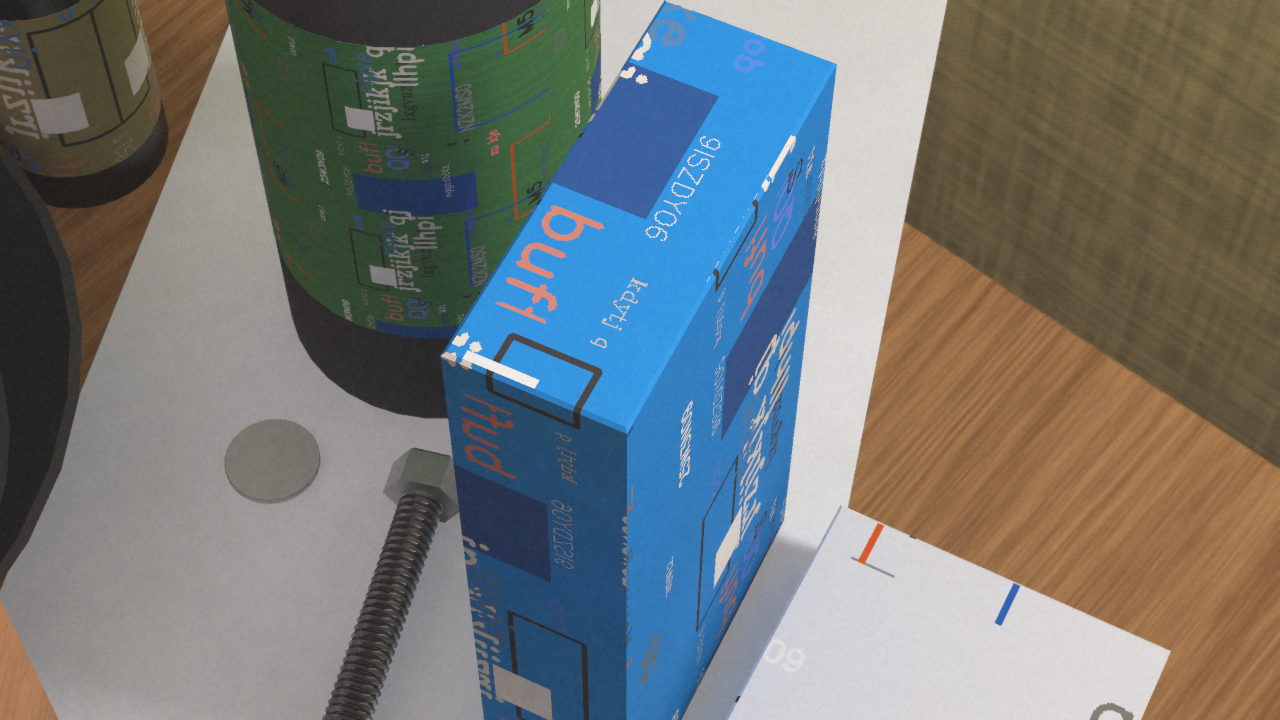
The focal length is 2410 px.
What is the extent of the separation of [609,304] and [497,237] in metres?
0.147

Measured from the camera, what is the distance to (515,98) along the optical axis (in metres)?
0.547

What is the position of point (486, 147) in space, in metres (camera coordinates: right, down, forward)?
(-0.035, -0.049, 0.556)

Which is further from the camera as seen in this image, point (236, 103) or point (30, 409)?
point (236, 103)

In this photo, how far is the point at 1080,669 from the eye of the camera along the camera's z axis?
1.911ft

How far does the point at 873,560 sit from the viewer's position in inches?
23.55

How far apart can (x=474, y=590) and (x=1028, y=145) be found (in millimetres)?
527

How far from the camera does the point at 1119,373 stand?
0.663 metres

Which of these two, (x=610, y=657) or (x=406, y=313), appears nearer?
(x=610, y=657)

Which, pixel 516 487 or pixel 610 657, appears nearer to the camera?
pixel 516 487

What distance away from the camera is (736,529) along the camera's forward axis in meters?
0.572

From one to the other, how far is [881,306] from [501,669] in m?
0.182

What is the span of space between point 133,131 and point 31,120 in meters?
0.031

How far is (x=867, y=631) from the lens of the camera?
0.588 metres

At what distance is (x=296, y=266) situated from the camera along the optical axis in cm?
62.0

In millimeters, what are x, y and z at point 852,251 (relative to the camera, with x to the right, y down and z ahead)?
(60, -31, 682)

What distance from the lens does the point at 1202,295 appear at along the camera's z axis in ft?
3.196
